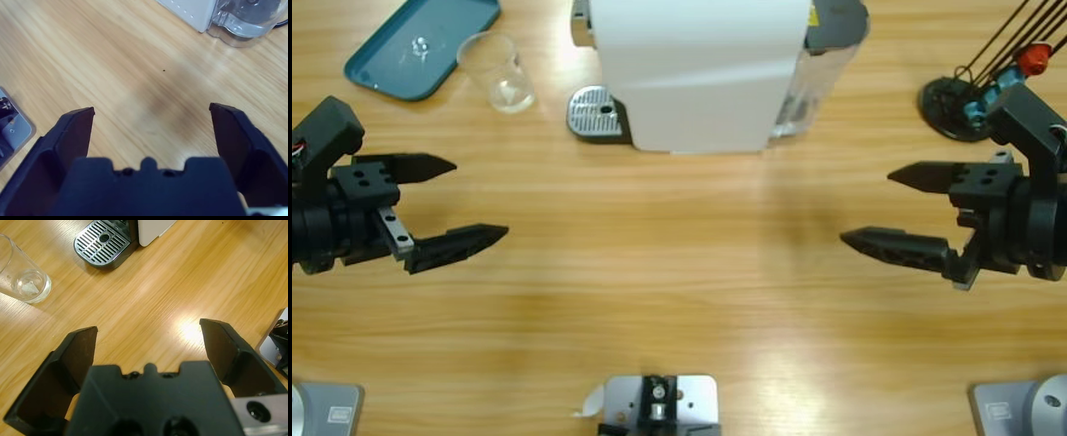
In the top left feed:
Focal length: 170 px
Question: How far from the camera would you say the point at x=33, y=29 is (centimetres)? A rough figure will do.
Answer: approximately 30 cm

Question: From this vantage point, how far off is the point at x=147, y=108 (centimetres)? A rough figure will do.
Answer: approximately 25 cm

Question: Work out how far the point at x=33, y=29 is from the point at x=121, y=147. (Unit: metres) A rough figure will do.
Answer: approximately 0.25 m

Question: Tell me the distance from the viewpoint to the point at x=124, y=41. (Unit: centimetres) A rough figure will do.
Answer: approximately 27 cm

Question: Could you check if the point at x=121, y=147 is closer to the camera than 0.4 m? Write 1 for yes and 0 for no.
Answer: 1

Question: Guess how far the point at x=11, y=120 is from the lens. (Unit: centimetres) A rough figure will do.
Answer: approximately 26 cm

